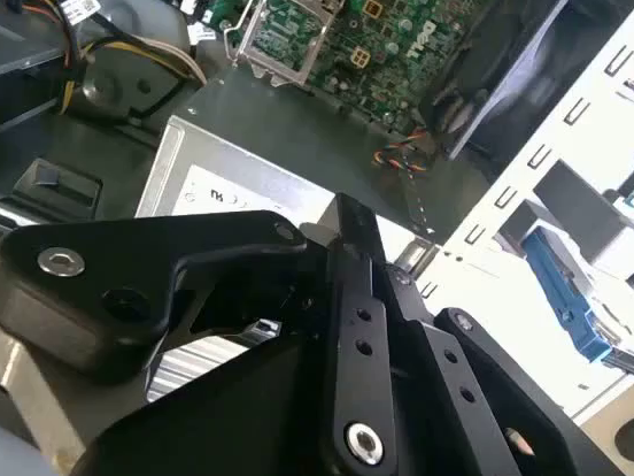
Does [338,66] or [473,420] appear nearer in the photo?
[473,420]

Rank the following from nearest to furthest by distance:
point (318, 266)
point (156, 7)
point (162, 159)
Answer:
point (318, 266)
point (162, 159)
point (156, 7)

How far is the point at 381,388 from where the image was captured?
7.3cm

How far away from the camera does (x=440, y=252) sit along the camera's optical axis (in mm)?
216

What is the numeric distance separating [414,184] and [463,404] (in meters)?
0.221

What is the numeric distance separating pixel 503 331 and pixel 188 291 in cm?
44.4

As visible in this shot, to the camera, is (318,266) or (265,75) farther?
(265,75)

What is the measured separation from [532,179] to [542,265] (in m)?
0.166

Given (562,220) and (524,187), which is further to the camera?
(562,220)

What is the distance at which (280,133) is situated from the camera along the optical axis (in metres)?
0.248

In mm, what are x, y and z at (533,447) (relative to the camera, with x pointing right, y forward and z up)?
(42, 87, -41)

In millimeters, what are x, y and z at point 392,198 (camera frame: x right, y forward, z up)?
(42, 252, 22)

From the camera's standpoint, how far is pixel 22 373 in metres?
0.069

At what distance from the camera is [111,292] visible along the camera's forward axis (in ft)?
0.234

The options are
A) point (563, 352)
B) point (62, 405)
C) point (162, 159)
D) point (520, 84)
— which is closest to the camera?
point (62, 405)

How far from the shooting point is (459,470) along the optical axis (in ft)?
0.220

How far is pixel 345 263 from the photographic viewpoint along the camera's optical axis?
4.29 inches

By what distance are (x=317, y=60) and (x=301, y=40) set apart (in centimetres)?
1.7

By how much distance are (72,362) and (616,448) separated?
2410 mm

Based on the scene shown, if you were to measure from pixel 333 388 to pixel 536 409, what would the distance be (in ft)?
0.155

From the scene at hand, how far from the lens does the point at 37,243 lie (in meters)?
0.074

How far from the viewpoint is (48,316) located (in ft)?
0.216

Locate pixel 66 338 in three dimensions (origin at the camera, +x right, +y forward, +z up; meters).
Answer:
(-0.036, 0.066, -0.014)
